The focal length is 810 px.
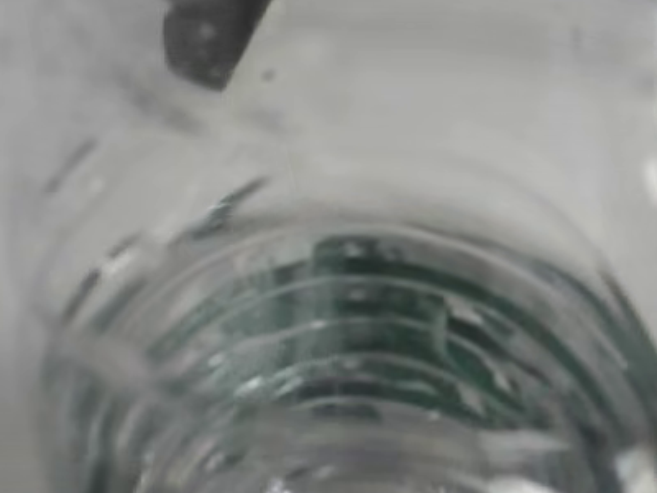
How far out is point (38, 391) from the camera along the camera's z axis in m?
0.163

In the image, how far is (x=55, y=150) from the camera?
0.226 meters

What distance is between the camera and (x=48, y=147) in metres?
0.227

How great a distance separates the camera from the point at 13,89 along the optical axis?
24.7cm

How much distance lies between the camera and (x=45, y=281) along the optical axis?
18.6 centimetres

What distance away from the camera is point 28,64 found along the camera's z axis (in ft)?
0.851

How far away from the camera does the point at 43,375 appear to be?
16.6 centimetres

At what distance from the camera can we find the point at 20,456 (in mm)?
152

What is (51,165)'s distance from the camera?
221mm
